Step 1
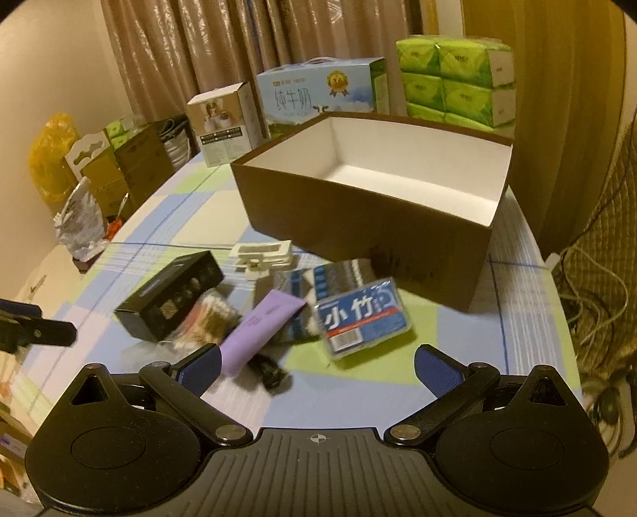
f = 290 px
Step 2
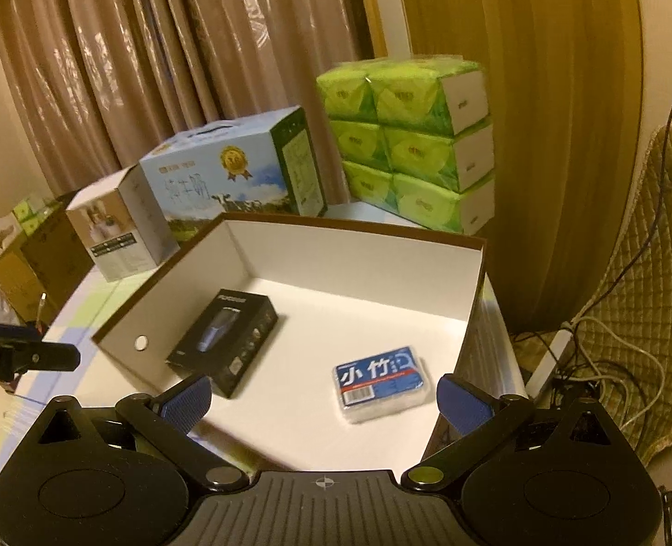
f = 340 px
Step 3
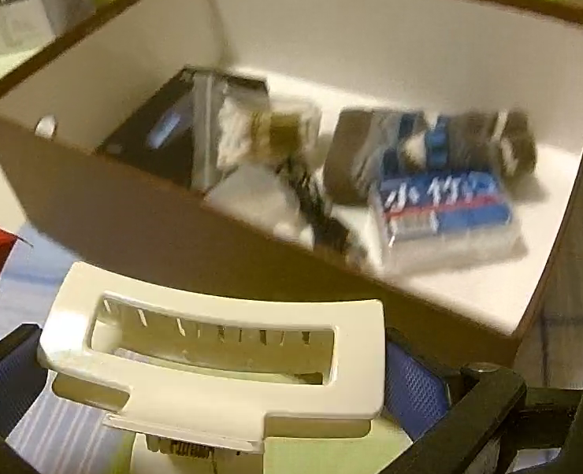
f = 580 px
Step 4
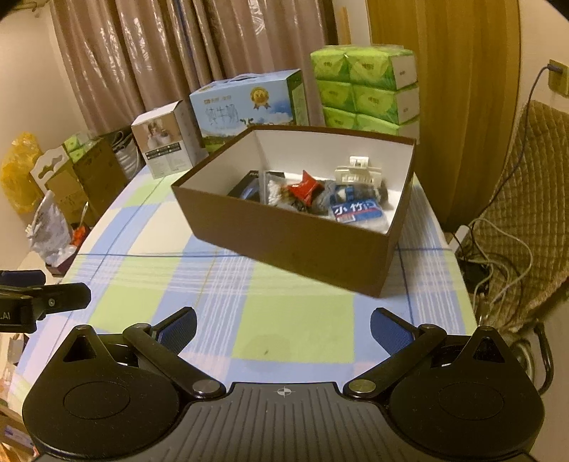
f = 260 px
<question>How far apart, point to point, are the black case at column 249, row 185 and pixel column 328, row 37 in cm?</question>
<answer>120.0</answer>
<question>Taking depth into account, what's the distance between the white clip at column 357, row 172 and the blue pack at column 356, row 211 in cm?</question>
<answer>9.2</answer>
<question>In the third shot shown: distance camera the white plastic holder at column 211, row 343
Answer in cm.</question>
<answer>13.4</answer>
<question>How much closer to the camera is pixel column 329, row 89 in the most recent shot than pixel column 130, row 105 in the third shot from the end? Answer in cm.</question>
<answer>60.6</answer>
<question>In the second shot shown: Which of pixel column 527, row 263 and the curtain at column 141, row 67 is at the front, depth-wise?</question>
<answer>pixel column 527, row 263</answer>
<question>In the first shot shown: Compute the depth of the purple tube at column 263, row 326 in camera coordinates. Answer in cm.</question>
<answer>28.0</answer>
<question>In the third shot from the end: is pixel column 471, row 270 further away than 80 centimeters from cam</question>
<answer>No</answer>
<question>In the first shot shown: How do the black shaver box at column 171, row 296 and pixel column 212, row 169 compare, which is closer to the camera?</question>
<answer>black shaver box at column 171, row 296</answer>
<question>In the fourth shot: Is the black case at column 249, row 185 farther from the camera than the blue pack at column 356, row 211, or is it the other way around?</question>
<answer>black case</answer>
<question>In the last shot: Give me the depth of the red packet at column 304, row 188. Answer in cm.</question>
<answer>44.1</answer>
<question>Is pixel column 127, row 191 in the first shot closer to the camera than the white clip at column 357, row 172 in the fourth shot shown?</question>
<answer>No</answer>
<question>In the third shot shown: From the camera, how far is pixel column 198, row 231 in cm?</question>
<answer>25.8</answer>
